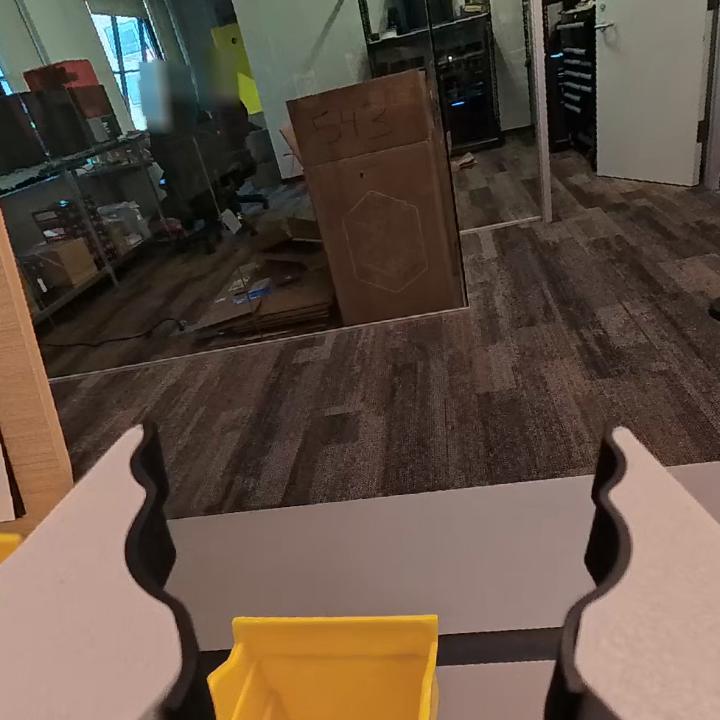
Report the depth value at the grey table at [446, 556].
The camera is separated from the grey table at [446, 556] by 0.43 m.
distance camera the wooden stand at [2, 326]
Along the camera's viewing axis, the wooden stand at [2, 326] is 0.34 m out.
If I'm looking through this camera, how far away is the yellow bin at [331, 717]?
The range from the camera to the yellow bin at [331, 717] is 0.30 m.
